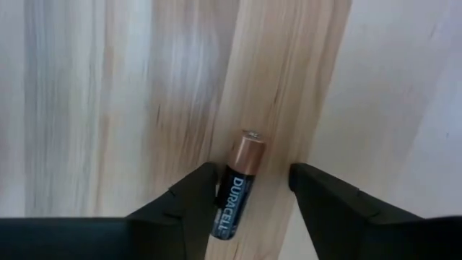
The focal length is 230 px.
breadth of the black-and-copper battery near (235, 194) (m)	0.012
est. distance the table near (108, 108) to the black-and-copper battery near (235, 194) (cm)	5.9
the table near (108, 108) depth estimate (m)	0.090
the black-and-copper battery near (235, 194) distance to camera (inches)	3.5
